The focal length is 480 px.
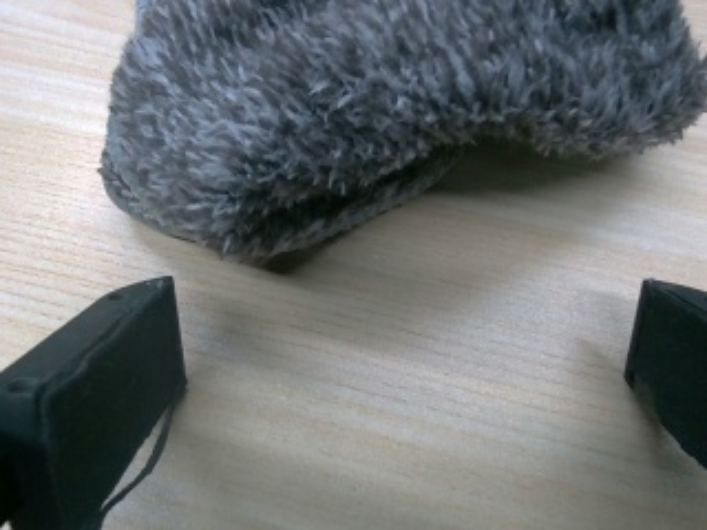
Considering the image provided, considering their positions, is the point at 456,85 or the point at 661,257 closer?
the point at 456,85

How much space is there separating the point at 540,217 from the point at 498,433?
0.053 metres

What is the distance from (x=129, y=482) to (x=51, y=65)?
12.2cm

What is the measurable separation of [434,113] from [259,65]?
0.032 m

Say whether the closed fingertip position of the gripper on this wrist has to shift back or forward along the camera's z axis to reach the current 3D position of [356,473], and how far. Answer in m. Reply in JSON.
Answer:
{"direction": "back", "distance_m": 0.021}

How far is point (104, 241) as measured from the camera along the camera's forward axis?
115 millimetres

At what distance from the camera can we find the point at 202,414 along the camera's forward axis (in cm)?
9.6

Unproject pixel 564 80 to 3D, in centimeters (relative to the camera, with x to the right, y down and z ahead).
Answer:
(3.6, -3.1, 8.1)

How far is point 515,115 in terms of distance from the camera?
80mm

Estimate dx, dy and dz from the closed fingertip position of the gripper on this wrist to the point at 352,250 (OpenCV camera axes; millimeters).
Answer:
(-11, -10, 1)

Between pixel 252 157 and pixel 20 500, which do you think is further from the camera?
pixel 252 157

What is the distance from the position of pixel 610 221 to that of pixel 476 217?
0.033 meters

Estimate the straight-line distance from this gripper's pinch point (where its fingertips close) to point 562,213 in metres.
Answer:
0.045

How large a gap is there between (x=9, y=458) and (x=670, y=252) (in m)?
0.129

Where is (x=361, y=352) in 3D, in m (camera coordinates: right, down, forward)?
(0.002, 0.018, 0.102)

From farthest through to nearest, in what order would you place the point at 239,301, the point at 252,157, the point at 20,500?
the point at 239,301
the point at 252,157
the point at 20,500

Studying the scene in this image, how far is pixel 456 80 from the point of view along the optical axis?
76 mm

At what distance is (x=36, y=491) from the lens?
0.184 feet

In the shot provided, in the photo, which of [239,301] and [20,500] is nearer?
[20,500]

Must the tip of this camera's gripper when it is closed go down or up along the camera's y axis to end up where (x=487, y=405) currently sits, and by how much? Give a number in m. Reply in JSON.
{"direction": "down", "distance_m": 0.022}

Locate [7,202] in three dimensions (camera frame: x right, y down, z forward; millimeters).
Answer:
(-86, -16, 120)

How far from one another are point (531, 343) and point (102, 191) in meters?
0.109

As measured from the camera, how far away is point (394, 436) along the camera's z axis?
3.70 inches

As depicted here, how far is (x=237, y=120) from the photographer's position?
0.268 ft

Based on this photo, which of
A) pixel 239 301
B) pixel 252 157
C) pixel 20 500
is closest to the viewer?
pixel 20 500

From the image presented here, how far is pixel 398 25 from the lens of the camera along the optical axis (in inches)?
3.01

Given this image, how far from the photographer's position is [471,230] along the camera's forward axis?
11.5cm
